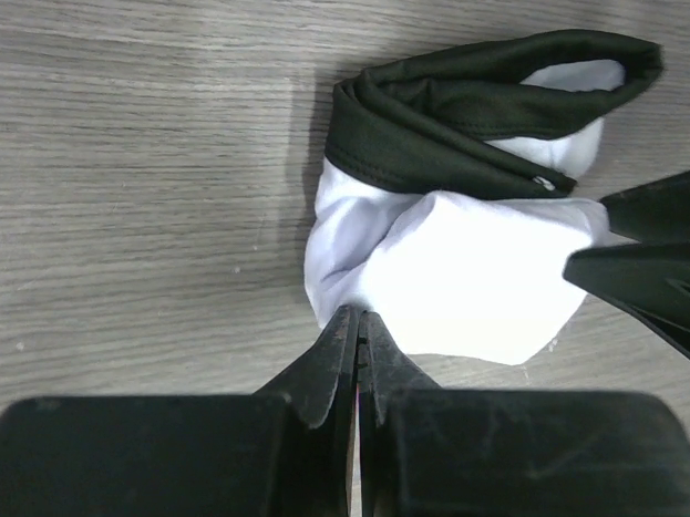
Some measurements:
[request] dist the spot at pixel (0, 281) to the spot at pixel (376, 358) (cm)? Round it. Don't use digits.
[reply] eleven centimetres
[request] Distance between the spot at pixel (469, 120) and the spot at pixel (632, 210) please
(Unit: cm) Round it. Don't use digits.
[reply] eight centimetres
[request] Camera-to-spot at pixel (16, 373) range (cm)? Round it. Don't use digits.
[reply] fourteen centimetres
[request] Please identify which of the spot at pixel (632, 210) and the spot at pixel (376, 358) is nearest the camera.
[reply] the spot at pixel (376, 358)
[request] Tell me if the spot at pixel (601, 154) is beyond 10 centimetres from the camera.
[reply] yes
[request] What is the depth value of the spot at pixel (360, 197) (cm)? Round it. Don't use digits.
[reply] fourteen centimetres
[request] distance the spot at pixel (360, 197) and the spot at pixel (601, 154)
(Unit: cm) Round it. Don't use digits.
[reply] twelve centimetres
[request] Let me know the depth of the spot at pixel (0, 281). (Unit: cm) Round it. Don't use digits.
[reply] thirteen centimetres
